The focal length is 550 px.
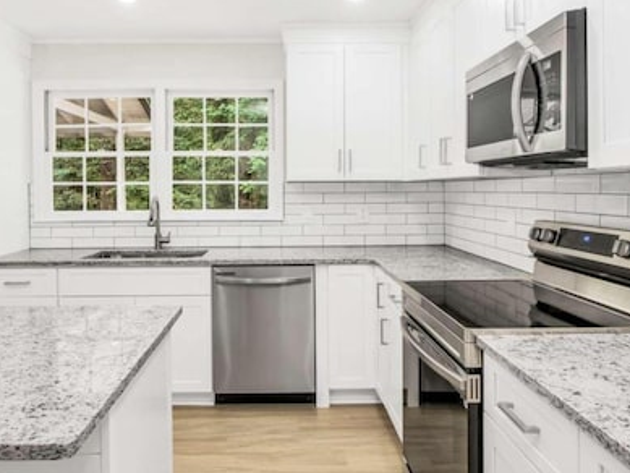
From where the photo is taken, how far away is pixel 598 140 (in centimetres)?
149

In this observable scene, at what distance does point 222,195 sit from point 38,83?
5.02ft

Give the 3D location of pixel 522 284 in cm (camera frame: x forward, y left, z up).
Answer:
(243, -89, -20)

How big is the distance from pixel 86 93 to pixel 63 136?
0.37 meters

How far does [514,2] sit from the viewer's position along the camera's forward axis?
1.97m

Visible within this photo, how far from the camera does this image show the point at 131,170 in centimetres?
397

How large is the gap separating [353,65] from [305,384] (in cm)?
205

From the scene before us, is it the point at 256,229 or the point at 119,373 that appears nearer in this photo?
the point at 119,373

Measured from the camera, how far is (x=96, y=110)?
13.0 feet

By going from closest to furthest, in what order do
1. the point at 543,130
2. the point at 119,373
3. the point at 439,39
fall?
1. the point at 119,373
2. the point at 543,130
3. the point at 439,39

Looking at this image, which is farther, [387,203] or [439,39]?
[387,203]

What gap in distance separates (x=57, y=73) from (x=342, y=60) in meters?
2.05

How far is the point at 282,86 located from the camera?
3.92 m

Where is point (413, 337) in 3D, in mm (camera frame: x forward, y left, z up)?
(2183, -380, -390)

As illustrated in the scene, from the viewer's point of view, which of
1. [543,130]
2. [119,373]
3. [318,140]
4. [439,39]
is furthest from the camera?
[318,140]

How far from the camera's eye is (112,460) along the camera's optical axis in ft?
3.70

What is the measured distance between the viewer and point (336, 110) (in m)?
3.59

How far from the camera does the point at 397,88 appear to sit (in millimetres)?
3591

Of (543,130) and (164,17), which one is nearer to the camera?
(543,130)

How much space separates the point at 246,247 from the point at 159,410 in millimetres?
2251

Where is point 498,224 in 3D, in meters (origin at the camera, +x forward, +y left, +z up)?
(3.09, -1.01, 0.07)

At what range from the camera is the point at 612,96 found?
4.65 feet

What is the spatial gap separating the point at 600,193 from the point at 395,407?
4.61ft
